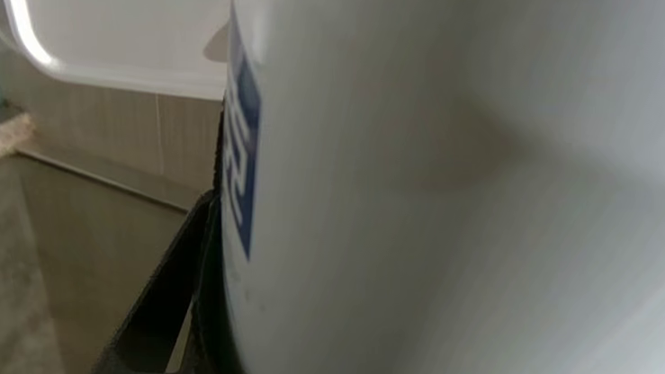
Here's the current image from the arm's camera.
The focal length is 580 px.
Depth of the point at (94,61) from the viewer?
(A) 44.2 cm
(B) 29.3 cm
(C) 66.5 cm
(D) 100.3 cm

(B)

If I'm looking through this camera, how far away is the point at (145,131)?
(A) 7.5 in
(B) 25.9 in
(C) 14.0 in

(B)

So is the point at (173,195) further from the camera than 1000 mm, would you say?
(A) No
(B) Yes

(A)

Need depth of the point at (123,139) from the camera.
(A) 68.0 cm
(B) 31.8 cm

(A)

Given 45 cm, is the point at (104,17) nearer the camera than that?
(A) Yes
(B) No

(A)

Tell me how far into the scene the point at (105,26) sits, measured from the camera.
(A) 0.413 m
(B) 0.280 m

(B)

